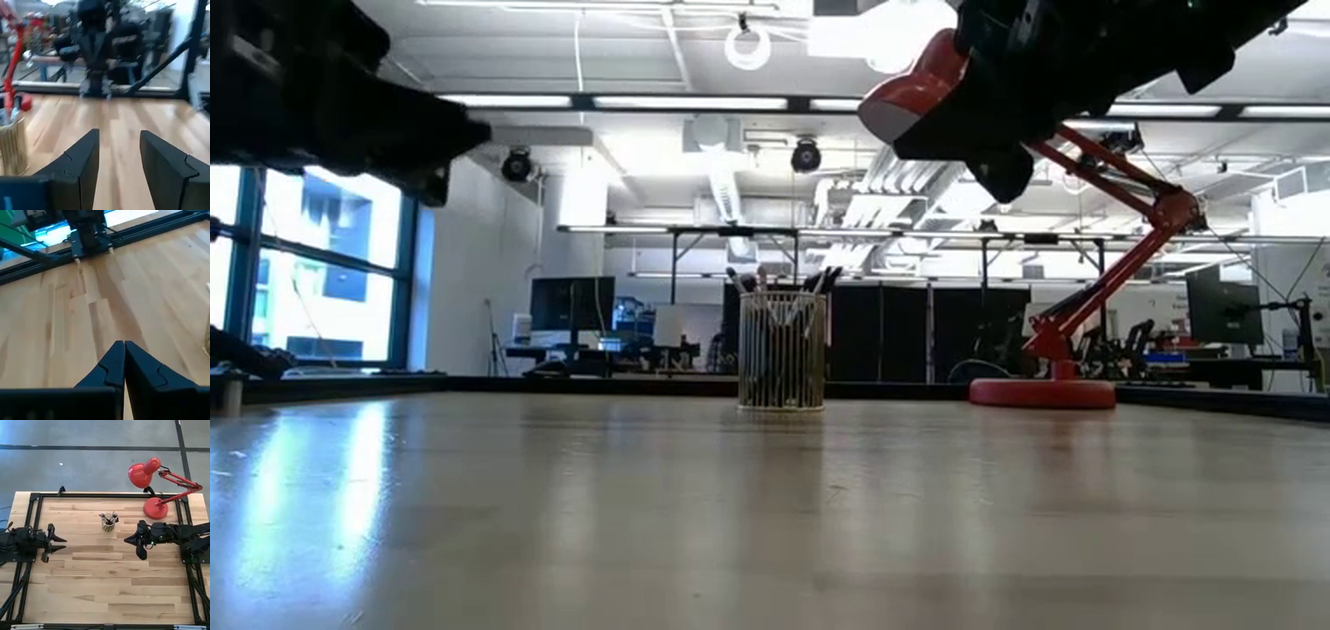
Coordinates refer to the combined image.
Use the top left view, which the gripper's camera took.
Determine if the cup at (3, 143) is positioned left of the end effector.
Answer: Yes.
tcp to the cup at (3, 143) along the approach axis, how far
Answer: About 6.4 inches.
